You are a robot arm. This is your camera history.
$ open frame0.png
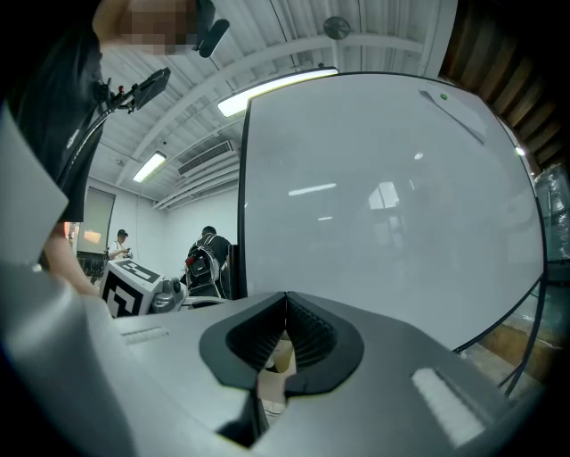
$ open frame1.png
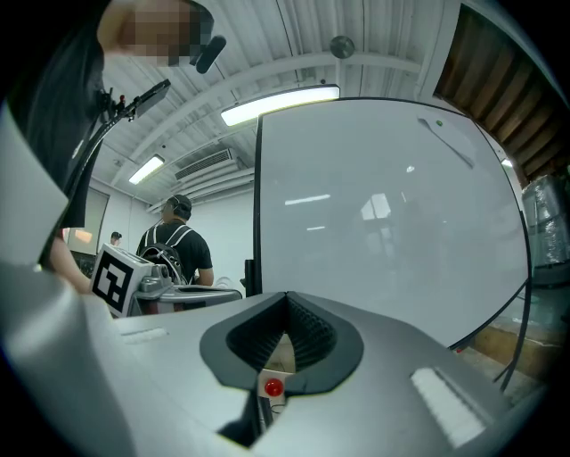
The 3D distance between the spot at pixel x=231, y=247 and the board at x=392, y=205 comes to 102.8 inches.
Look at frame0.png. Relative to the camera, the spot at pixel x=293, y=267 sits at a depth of 10.3 inches.
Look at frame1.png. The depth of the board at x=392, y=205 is 11.0 inches.
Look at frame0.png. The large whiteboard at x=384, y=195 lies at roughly 9.2 inches from the camera.
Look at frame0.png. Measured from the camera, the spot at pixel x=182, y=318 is 1.9 inches away.
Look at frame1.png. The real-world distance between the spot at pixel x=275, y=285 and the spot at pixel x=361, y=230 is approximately 9.3 inches.
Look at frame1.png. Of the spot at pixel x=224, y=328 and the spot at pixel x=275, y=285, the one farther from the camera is the spot at pixel x=275, y=285.
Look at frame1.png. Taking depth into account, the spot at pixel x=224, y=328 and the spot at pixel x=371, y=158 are 17.6 inches apart.
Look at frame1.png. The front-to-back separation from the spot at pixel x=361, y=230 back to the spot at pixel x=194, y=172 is 67.8 inches.
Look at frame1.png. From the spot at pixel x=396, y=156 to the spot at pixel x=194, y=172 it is 105.9 inches.
